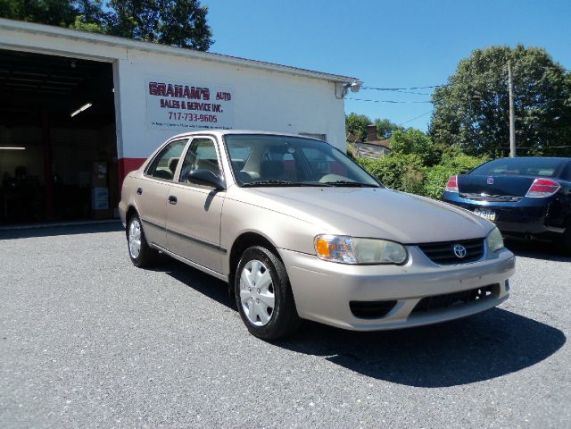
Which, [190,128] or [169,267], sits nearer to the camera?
[169,267]

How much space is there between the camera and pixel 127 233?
5.74 metres

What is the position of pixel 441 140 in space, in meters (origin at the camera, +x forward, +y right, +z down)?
(43.12, 14.74, -6.97)

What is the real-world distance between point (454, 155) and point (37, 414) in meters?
39.9

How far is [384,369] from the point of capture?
9.16 ft

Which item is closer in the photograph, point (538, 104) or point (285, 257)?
point (285, 257)

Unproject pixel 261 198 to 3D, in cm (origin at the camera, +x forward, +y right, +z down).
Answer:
(329, -17, -11)

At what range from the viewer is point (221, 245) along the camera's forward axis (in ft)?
11.6

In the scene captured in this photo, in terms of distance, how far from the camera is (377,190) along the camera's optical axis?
389 cm

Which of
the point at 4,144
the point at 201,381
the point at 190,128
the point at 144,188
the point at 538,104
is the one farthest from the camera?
the point at 538,104

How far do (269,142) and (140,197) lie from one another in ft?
5.90

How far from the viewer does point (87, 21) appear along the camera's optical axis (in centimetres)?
2597

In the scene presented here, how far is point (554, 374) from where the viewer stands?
107 inches

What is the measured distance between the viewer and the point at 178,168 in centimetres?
449

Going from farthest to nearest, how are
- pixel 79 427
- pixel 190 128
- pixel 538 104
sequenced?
pixel 538 104, pixel 190 128, pixel 79 427

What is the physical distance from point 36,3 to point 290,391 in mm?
27008

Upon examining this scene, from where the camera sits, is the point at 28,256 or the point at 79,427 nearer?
the point at 79,427

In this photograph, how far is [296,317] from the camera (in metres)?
3.02

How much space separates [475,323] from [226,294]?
2.21m

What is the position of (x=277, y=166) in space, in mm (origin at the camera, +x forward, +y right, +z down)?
(3971, -74, -416)

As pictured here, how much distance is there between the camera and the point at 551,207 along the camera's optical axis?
5.77m

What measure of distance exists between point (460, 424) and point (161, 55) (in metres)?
10.9

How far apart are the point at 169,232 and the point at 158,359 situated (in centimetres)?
170
